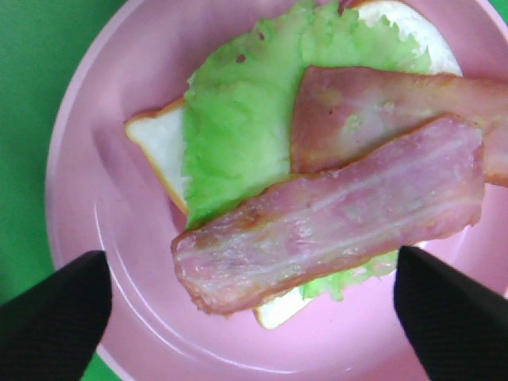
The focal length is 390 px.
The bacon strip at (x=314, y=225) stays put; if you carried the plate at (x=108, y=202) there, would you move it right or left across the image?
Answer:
right
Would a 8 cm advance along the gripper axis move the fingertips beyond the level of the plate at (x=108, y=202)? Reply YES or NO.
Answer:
YES
